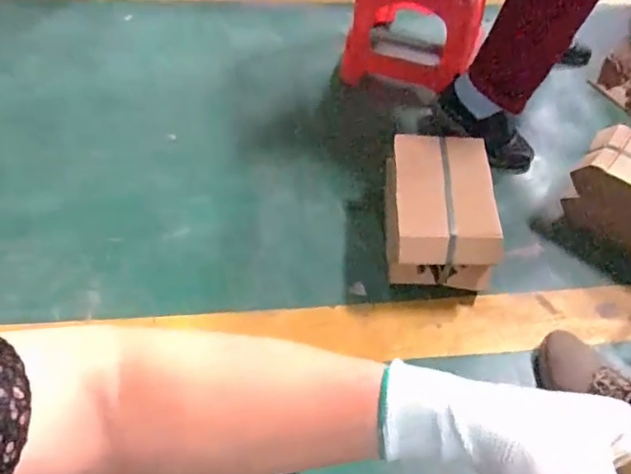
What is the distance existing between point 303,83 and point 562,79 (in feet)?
2.144

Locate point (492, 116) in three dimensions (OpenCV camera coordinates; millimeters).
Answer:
(364, -248, 1045)

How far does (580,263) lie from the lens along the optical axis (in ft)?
3.094

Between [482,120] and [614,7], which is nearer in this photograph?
[482,120]

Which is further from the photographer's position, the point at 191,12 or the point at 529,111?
the point at 191,12

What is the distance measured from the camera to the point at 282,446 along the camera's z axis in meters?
0.283

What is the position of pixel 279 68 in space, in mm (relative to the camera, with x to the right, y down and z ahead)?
(-87, -415, 1298)

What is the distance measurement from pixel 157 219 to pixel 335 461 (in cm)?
81.8

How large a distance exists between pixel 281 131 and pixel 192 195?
23.7 centimetres

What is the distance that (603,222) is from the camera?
35.70 inches

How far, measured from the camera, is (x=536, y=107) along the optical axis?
3.980 feet

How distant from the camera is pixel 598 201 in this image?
2.939ft

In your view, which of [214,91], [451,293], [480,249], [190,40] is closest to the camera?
[480,249]

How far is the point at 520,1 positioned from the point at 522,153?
30.7cm

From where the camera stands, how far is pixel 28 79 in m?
1.660

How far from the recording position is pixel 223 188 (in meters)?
1.065

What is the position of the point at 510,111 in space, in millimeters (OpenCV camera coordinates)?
(391, -252, 1015)

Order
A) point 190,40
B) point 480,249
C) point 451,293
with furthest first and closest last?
1. point 190,40
2. point 451,293
3. point 480,249

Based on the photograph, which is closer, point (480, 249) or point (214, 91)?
point (480, 249)

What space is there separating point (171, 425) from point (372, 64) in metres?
1.107

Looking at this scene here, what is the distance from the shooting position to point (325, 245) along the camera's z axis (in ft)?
2.990

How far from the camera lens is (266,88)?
1.325 m
